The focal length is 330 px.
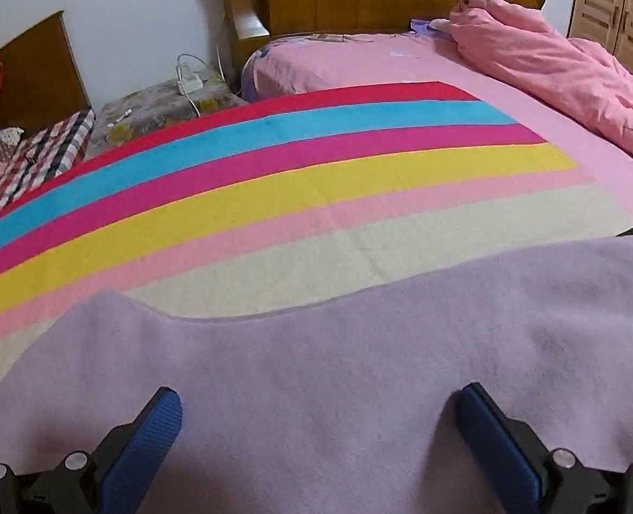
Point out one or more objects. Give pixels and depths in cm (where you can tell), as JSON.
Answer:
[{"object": "rainbow-striped blanket", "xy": [267, 186], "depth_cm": 20.9}, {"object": "lilac fleece pants", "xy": [375, 374], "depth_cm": 11.1}, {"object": "pink sheet", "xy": [375, 68], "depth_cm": 72.9}, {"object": "crumpled pink quilt", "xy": [591, 94]}]

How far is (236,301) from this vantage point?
147mm

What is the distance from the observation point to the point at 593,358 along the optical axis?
0.338 feet

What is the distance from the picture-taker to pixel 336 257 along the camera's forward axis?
0.537 feet

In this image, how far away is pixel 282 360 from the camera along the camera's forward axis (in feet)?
0.388

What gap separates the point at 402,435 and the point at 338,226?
11.3 cm

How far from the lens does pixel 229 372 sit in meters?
0.116

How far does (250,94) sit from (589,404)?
109.8 centimetres

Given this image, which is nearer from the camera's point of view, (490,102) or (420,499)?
(420,499)

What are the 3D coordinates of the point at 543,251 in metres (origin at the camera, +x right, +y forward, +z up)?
(0.117, 0.144, 0.007)

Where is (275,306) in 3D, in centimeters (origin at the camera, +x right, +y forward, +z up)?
(-1.8, 14.5, -2.2)

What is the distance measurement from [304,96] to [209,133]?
11.4 centimetres

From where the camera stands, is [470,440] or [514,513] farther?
[470,440]

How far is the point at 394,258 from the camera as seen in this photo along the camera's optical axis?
0.533ft

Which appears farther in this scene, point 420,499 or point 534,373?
point 534,373

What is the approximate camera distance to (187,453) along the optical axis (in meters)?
0.094

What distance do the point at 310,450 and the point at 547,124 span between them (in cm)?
75.7

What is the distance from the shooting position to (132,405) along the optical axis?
10.4 centimetres
